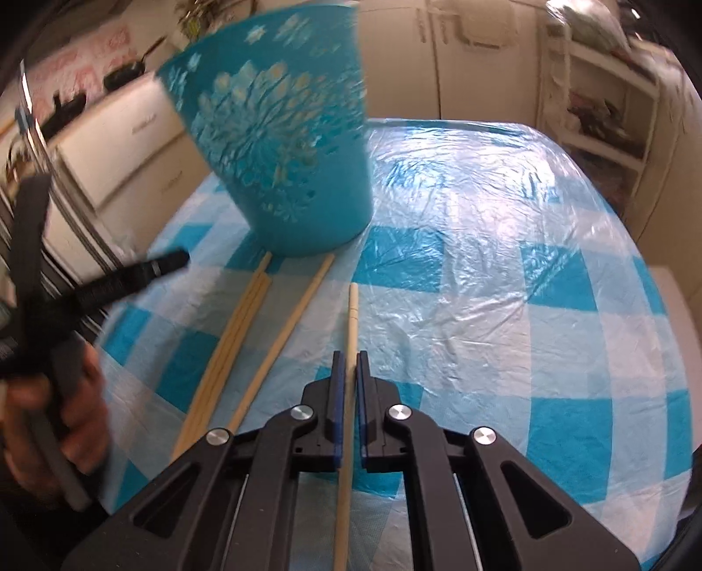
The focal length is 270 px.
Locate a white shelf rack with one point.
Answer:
(606, 100)

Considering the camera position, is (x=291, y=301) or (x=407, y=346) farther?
(x=291, y=301)

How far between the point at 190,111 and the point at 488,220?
0.208 metres

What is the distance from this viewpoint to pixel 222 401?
0.134m

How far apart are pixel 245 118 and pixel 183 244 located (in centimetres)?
18.8

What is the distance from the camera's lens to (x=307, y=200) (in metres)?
0.152

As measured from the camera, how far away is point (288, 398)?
0.130 meters

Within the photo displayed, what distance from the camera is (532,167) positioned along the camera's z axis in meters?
0.213

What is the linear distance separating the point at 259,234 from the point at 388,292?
10.3cm

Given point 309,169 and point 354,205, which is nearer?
point 309,169

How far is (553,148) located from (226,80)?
355 millimetres

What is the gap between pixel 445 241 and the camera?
17.5cm

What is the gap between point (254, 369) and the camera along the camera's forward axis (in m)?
0.144

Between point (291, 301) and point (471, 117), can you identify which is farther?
point (471, 117)

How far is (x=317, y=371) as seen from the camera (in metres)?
0.137

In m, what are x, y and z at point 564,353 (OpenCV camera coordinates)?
(0.116, 0.032, 0.110)

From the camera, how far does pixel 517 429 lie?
95 mm

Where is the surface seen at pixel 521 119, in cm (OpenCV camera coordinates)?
(60.9, -62.2, 66.6)
